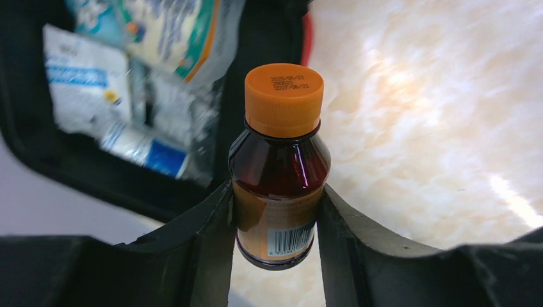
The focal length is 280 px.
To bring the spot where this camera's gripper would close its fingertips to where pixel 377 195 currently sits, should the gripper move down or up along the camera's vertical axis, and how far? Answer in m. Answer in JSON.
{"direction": "down", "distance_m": 0.028}

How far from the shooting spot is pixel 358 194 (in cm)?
31.5

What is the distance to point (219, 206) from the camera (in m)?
0.11

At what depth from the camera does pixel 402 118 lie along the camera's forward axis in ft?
0.88

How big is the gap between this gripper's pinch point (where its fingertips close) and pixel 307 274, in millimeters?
285

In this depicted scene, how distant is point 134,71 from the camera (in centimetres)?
26.5

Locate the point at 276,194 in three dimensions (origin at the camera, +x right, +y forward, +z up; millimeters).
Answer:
(0, 108, -16)

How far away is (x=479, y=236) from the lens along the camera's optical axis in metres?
0.31

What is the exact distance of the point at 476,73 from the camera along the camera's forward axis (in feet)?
0.79

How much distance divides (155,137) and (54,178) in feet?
0.35

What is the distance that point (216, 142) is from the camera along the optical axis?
0.30 meters

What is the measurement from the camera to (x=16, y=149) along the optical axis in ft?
0.89

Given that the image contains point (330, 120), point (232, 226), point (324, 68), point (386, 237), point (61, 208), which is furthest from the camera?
point (61, 208)

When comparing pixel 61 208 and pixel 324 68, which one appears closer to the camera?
pixel 324 68

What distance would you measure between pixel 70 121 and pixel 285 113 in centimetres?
30.8

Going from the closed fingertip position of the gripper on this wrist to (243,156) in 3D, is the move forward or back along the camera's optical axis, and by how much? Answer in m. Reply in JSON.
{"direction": "back", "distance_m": 0.040}

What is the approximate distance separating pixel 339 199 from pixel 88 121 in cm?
29.1

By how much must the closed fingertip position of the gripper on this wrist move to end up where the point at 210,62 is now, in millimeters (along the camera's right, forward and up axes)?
(-55, 86, 97)

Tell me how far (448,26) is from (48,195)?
535 mm

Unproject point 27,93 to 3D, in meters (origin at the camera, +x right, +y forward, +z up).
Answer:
(-0.240, 0.264, 0.058)

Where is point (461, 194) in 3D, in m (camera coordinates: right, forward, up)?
(0.197, 0.290, -0.044)

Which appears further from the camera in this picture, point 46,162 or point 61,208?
point 61,208

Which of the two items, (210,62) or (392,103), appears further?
(392,103)

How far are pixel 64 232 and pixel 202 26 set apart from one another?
35.5cm

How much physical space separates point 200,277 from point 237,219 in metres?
0.06

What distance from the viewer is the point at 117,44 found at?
0.25 meters

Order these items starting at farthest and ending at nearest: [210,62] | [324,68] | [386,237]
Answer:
[324,68] → [210,62] → [386,237]
